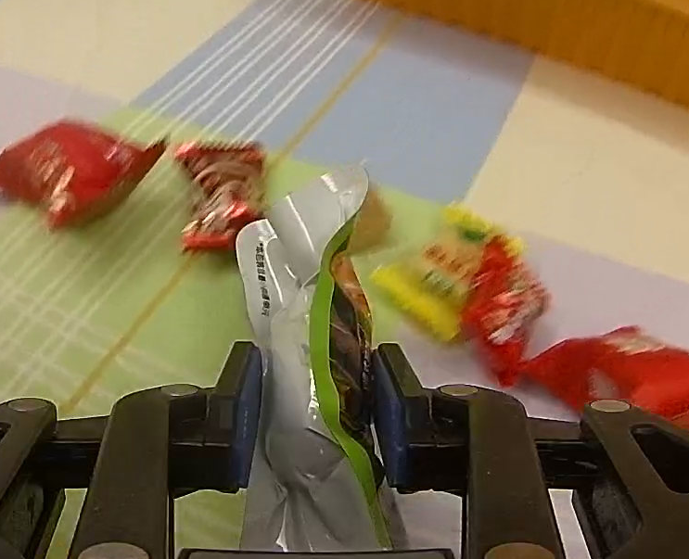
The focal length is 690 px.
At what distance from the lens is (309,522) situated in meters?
0.121

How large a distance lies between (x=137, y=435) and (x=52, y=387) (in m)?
0.133

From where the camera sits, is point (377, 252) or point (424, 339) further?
point (377, 252)

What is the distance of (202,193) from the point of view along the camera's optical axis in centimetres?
23.5

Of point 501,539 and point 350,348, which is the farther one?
point 350,348

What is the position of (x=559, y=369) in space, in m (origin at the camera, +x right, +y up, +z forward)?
(0.060, -0.026, 0.188)

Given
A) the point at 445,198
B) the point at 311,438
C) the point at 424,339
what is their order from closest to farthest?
the point at 311,438, the point at 424,339, the point at 445,198

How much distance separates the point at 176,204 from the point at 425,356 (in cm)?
10.7

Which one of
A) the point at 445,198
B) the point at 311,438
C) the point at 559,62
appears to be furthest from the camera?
the point at 559,62

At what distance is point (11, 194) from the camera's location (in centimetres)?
23.6

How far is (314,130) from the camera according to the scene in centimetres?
27.7

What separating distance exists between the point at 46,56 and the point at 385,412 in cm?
28.4

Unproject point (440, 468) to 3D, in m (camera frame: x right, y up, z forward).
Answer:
(0.014, -0.028, 0.099)

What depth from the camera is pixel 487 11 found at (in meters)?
0.307

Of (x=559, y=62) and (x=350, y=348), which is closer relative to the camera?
(x=350, y=348)

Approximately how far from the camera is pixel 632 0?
0.826 feet

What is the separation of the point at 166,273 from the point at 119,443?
15.4cm

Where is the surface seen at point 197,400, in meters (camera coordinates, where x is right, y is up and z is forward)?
(-0.021, -0.018, 0.097)

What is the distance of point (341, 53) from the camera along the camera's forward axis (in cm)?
31.3

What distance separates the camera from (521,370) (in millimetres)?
196

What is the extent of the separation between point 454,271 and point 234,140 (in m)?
0.111

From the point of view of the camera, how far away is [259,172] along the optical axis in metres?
0.253

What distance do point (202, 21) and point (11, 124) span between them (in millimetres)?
113
